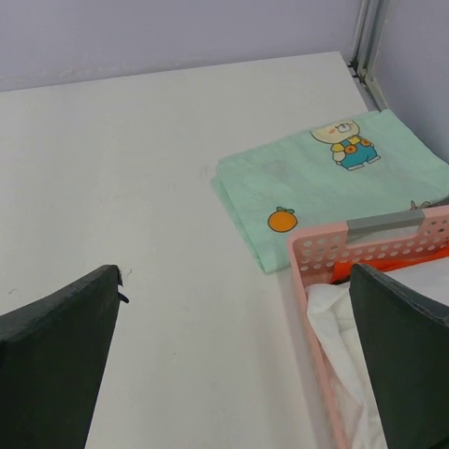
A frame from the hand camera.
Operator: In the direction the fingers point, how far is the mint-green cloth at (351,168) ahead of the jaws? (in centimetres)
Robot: 31.8
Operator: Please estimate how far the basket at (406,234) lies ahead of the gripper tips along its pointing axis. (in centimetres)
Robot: 17.5
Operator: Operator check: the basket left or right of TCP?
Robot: right
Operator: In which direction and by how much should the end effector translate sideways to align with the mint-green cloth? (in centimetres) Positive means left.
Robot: -15.3
